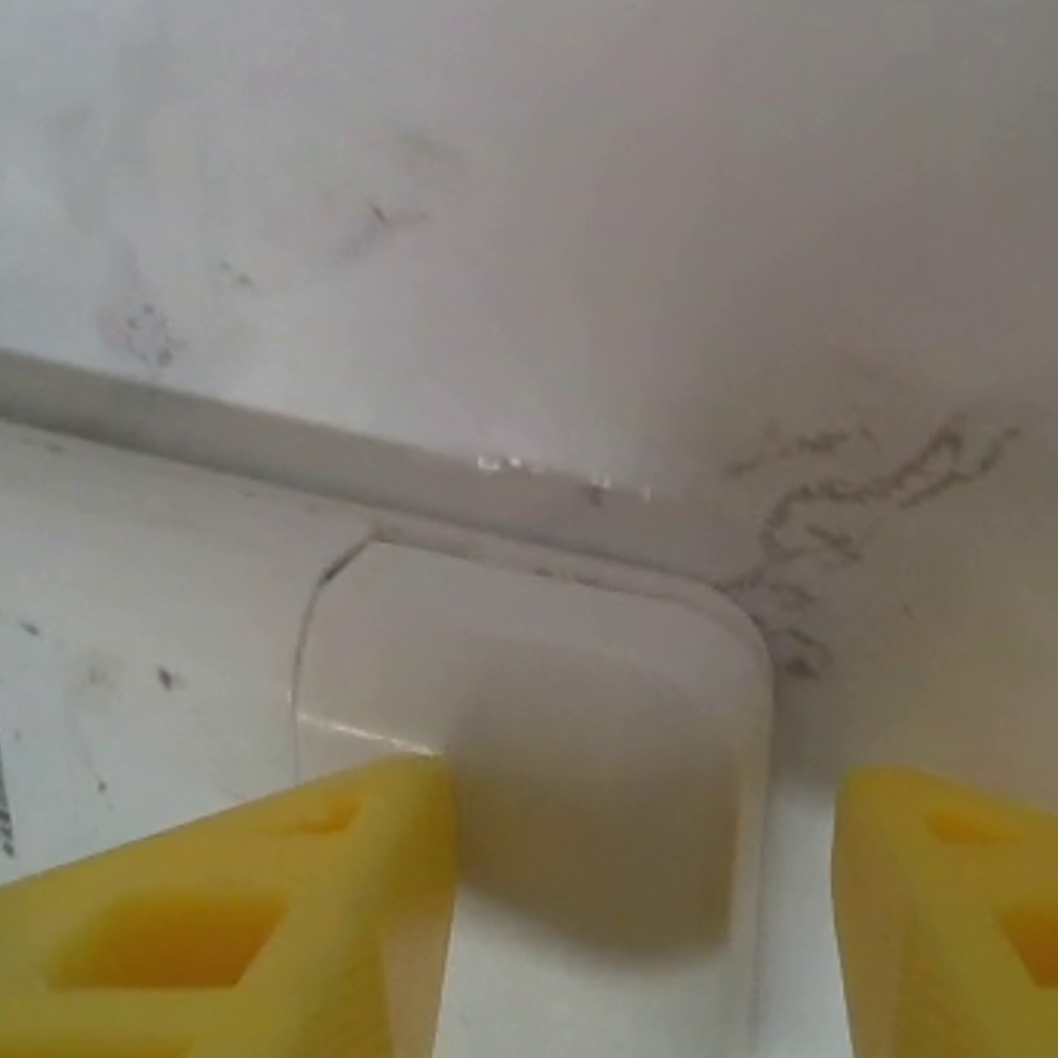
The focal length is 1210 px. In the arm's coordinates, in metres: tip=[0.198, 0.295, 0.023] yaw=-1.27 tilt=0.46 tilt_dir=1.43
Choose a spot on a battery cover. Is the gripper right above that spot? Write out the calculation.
Battery cover: at (532, 731)
Spot straight below the gripper: (645, 822)
Gap right in the image ≈ -0.008 m
Gap up in the image ≈ 0.008 m
Image right, in the arm's axes = (cos(yaw), sin(yaw)) = (cos(-1.27), sin(-1.27)) = (0.296, -0.955)
Image up, in the arm's axes = (-sin(yaw), cos(yaw)) = (0.955, 0.296)
Move = gap right × image right + gap up × image up = -0.008 × (0.296, -0.955) + 0.008 × (0.955, 0.296) = (0.005, 0.010) m
New position = tip + move = (0.198, 0.295) + (0.005, 0.010) = (0.203, 0.305) m
Distance to move = √(0.005² + 0.010²) = 0.011 m
Lined up (within 0.02 m)? 0.011 < 0.02, so yes
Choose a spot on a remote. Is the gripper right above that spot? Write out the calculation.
Remote: at (23, 624)
Spot straight below the gripper: (645, 822)
Gap right in the image ≈ -0.061 m
Gap up in the image ≈ 0.007 m
Image right, in the arm's axes = (cos(yaw), sin(yaw)) = (cos(-1.27), sin(-1.27)) = (0.296, -0.955)
Image up, in the arm's axes = (-sin(yaw), cos(yaw)) = (0.955, 0.296)
Move = gap right × image right + gap up × image up = -0.061 × (0.296, -0.955) + 0.007 × (0.955, 0.296) = (-0.011, 0.060) m
New position = tip + move = (0.198, 0.295) + (-0.011, 0.060) = (0.187, 0.355) m
Distance to move = √((-0.011)² + 0.060²) = 0.061 m
Lined up (within 0.02 m)? 0.061 ≥ 0.02, so no
